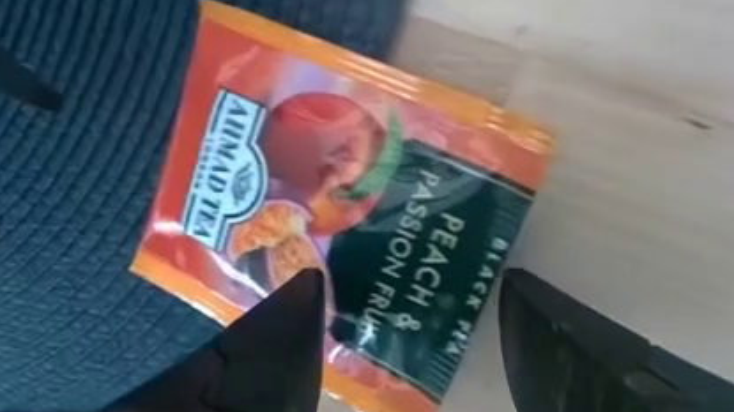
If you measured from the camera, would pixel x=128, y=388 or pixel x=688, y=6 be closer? Pixel x=688, y=6
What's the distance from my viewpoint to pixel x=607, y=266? 9.7 centimetres
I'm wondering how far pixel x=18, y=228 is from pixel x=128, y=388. 4.9 centimetres
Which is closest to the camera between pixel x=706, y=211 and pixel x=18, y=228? Pixel x=706, y=211
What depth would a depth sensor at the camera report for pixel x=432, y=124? 9.6 centimetres
